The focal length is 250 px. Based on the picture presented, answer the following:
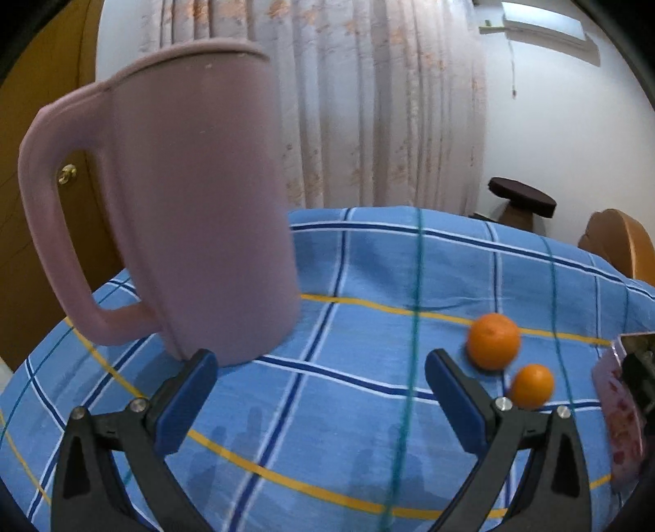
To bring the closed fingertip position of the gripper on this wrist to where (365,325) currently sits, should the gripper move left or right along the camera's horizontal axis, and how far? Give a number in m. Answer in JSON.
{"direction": "right", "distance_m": 0.037}

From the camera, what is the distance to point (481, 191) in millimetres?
1963

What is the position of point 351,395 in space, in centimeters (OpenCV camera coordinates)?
(2.0, 7.6, 15.1)

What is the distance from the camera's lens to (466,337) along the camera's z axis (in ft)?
0.589

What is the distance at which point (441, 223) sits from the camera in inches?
8.98

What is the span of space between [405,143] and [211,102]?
3.894 feet

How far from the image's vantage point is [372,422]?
0.438 ft

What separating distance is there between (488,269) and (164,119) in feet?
0.880

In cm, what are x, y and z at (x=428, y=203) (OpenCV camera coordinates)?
(72.2, -51.4, 151.2)

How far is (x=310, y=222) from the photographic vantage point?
0.885 feet

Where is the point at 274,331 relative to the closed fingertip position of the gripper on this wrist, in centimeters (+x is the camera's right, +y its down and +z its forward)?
(-3.5, 0.4, 5.5)

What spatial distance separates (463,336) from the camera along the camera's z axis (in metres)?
0.181

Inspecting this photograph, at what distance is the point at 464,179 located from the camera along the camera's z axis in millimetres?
1708

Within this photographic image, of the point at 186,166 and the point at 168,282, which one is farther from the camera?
the point at 168,282

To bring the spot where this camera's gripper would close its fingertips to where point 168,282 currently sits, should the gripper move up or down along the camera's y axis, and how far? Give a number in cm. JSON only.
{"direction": "up", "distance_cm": 3.3}

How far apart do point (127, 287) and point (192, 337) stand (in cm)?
13.7

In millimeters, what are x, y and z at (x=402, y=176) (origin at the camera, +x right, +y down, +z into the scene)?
(403, -512, 1115)

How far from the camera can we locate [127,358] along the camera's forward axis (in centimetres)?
16.8

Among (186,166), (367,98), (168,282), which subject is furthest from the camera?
(367,98)

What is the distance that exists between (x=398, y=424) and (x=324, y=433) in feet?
0.151

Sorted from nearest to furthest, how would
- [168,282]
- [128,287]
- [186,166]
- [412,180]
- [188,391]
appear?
[188,391], [186,166], [168,282], [128,287], [412,180]

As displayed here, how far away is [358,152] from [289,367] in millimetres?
1005

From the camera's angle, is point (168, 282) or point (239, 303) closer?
point (168, 282)

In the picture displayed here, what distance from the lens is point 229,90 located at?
9.5 centimetres

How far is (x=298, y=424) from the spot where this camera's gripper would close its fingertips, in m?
0.056

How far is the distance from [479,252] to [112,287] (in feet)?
1.286

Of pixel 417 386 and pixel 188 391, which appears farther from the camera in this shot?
pixel 417 386
